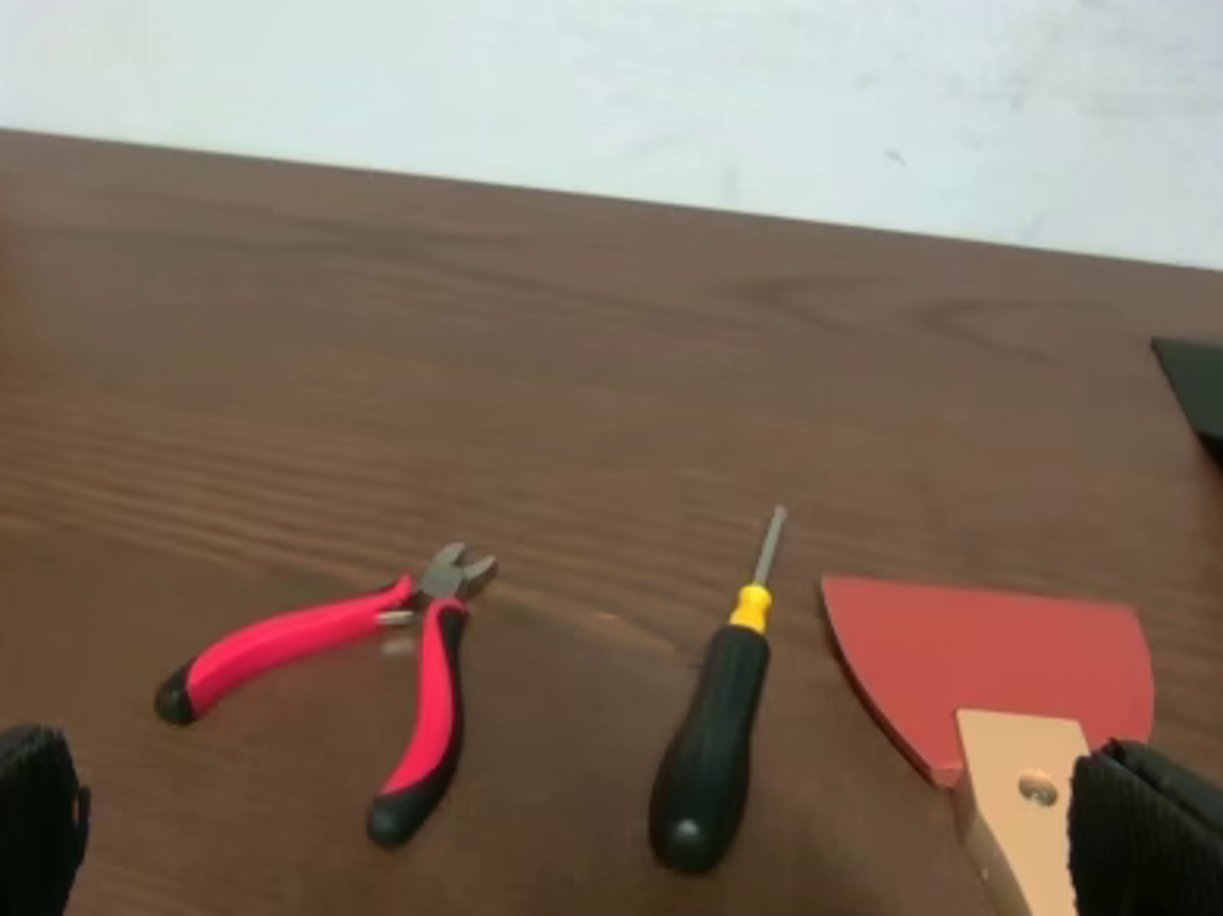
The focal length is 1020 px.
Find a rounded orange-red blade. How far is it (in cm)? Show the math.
Position in the image: (945, 647)
Edge pixels: (854, 677), (1150, 707)
Size in pixels = sqrt((1150 - 854)**2 + (707 - 677)**2) = 298 px
Physical size ~ 8.3 cm
Depth = focal length * physical size / size in pixels = 1020 * 8.3 / 298 = 28.4 cm
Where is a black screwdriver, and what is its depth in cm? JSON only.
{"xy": [704, 773], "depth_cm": 26.4}
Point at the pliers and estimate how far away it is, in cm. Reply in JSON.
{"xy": [305, 632], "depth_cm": 30.9}
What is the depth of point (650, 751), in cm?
28.7
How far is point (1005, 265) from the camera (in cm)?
55.0
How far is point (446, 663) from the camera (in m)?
0.295
